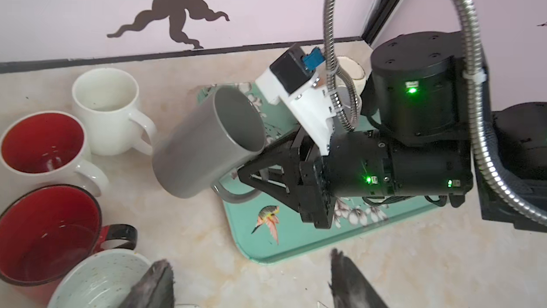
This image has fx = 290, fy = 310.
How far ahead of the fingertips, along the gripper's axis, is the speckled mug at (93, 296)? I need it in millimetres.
Approx. 125 mm.
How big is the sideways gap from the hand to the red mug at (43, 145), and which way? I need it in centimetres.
Just about 25.4 cm left.
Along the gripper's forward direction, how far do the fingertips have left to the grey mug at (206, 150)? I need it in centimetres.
17.8 cm or so.
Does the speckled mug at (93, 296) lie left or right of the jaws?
Left, as far as I can tell.
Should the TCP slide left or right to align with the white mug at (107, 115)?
Left, I think.
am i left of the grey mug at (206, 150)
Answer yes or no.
No
